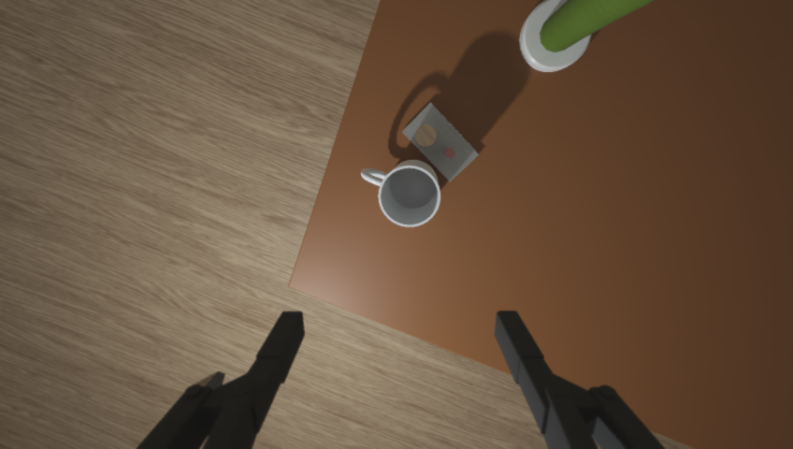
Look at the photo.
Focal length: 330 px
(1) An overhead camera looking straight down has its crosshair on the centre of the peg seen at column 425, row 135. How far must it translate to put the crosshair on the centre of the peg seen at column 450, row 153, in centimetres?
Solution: 4
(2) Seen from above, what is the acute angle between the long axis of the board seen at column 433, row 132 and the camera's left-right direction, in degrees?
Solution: 45
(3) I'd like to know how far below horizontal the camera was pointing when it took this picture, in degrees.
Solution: 74
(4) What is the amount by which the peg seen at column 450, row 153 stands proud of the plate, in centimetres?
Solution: 4
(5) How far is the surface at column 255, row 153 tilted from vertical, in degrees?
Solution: 90
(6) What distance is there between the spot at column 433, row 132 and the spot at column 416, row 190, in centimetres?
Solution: 10
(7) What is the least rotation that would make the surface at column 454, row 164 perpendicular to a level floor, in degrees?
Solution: 90
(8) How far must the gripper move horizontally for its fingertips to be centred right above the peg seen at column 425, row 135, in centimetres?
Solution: 8
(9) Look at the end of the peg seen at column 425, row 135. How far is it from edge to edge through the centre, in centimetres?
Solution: 3
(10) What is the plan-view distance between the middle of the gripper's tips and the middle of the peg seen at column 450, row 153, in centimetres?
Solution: 7
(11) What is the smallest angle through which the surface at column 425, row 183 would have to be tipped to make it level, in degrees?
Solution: 0
